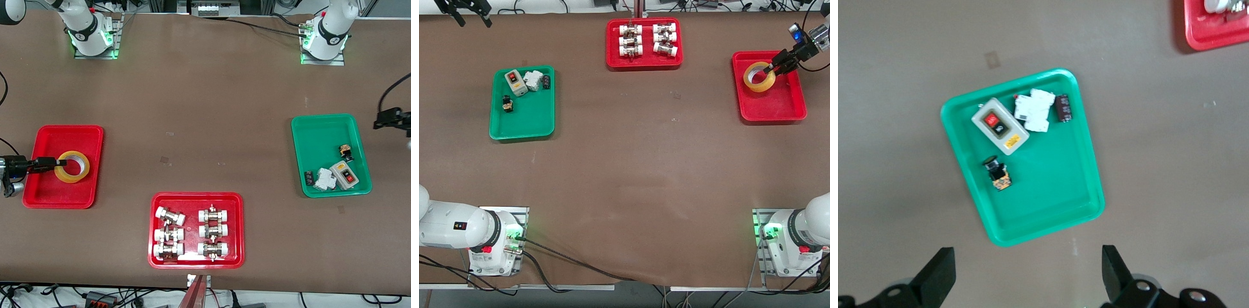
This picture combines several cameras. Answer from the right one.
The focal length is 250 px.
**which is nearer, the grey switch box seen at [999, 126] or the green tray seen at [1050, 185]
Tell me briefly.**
The grey switch box is in front.

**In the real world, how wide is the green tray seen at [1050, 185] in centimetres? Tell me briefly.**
Probably around 26.5 cm.

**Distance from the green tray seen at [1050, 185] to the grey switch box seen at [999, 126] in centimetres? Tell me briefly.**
Estimated: 17.9 cm.

